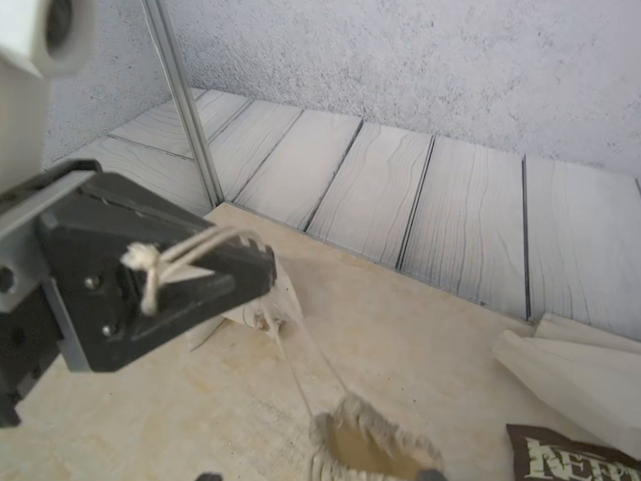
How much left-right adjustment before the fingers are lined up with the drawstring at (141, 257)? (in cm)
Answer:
6.2 cm left
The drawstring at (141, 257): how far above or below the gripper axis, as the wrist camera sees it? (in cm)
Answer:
3.2 cm up
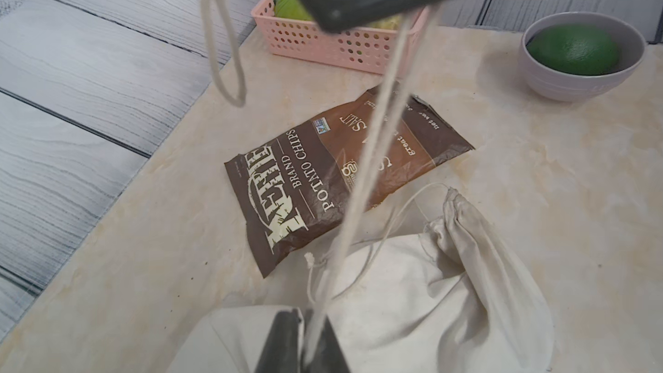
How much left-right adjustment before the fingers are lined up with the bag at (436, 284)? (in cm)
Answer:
11.3 cm right
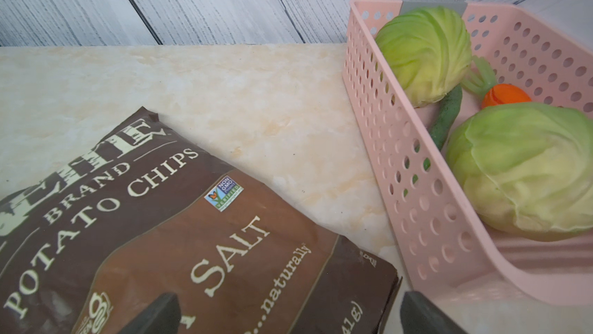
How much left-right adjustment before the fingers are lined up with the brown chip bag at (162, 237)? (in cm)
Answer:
7.8 cm left
